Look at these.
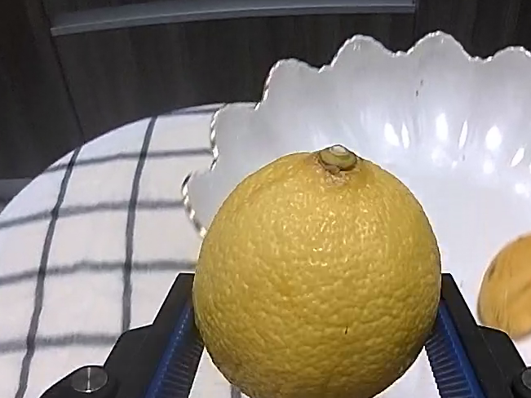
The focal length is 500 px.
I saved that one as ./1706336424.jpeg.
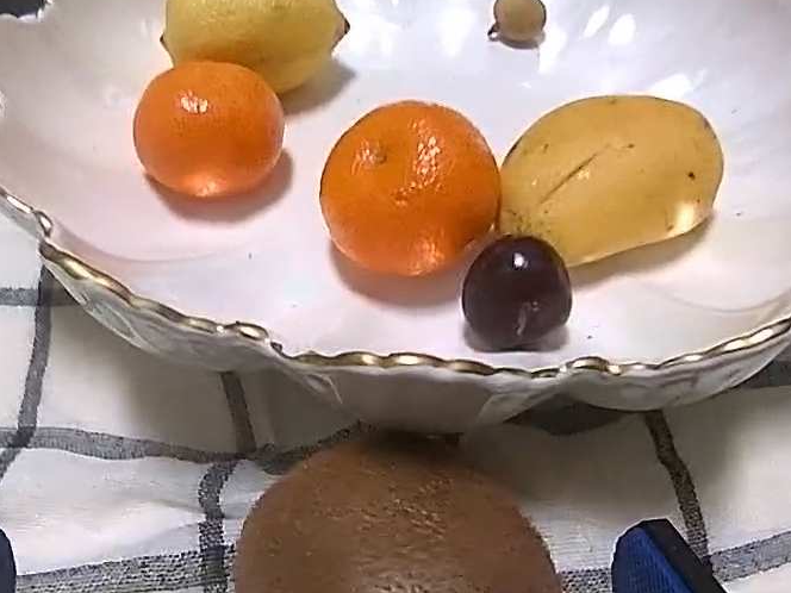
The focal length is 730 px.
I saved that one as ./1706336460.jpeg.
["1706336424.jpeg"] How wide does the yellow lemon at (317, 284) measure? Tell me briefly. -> Best guess: 47 millimetres.
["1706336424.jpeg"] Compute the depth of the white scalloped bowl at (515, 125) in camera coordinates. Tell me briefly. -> 348 millimetres.
